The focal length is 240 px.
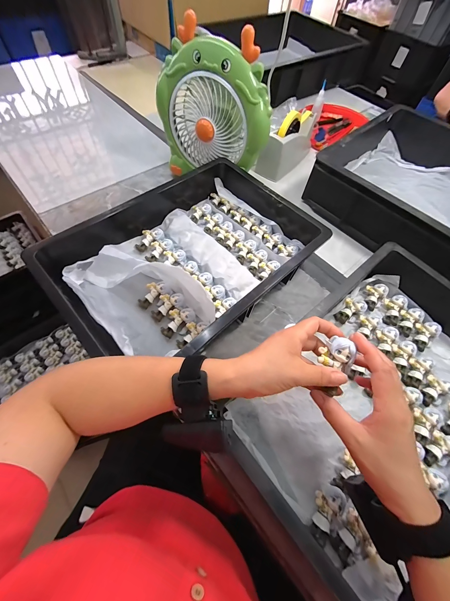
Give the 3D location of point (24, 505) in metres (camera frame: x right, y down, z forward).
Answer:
(-0.154, 0.157, 0.184)

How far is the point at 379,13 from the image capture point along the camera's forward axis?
1.66m

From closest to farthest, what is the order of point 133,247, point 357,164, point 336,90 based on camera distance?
point 133,247 < point 357,164 < point 336,90

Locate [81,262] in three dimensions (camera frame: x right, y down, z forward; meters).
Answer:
(-0.253, -0.066, 0.422)

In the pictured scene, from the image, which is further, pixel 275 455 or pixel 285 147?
pixel 285 147

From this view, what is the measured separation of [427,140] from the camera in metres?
0.64

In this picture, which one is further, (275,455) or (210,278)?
(210,278)

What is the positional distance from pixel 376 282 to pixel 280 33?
1227mm

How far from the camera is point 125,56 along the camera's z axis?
0.94 m

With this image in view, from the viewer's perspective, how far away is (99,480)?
0.46 metres

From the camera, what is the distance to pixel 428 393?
1.286 feet

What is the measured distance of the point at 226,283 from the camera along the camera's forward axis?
0.44m

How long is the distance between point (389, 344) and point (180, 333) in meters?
0.36

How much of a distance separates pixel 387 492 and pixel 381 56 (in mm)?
2421

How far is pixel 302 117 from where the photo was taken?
0.61m

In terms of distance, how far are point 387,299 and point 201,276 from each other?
1.183 feet

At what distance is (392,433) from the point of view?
0.22 meters

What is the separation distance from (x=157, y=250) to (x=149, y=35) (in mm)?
1024

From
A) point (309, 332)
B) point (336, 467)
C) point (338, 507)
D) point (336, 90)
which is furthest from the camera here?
point (336, 90)

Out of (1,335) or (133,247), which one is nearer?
(133,247)

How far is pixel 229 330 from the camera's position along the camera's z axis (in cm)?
43.0

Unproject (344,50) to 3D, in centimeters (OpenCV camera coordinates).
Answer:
(39.4, -82.4, 79.0)

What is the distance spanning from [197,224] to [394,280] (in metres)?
0.41
